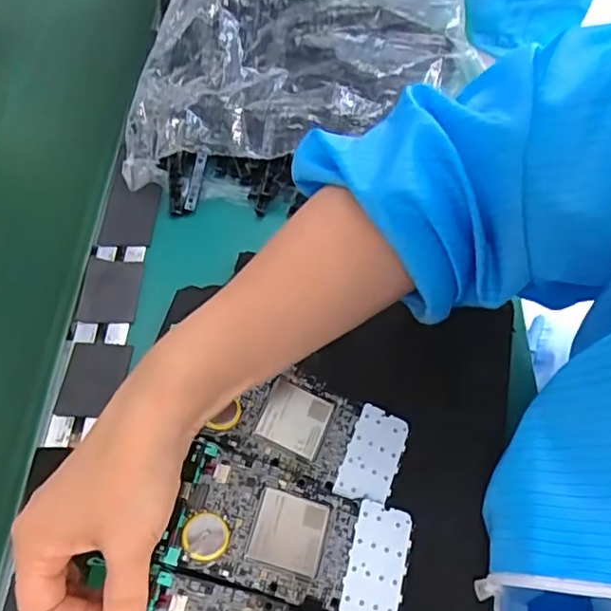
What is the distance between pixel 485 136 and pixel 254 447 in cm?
20.8

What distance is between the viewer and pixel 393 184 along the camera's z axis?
0.280 meters

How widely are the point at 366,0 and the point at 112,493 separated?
1.510 feet

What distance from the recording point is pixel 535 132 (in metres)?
0.260

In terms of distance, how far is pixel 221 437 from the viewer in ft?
1.099

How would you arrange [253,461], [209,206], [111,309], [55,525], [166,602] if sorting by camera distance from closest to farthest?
[55,525], [166,602], [253,461], [111,309], [209,206]

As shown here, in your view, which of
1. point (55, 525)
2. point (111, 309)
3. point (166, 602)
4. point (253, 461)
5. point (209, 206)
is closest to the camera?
point (55, 525)

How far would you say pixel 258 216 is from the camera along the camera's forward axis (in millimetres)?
495

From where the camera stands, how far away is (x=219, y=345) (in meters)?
0.267

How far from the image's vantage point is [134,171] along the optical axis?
508 mm

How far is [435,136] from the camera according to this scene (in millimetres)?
280

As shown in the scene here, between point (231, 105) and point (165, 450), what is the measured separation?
336 millimetres

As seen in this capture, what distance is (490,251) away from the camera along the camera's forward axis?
11.66 inches

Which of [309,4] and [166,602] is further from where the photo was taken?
[309,4]

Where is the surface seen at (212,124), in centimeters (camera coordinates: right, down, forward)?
(-7.7, -14.8, 49.2)

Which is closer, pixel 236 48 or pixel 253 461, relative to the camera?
pixel 253 461

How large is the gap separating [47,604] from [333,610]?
0.146m

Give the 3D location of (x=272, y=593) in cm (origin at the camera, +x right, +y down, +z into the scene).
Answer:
(-1.8, 15.6, 29.7)

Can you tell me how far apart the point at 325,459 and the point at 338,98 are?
12.02 inches

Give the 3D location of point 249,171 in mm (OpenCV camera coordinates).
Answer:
(-49, -115, 510)

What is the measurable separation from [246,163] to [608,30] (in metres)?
0.301

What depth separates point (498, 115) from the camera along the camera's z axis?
28.1 cm
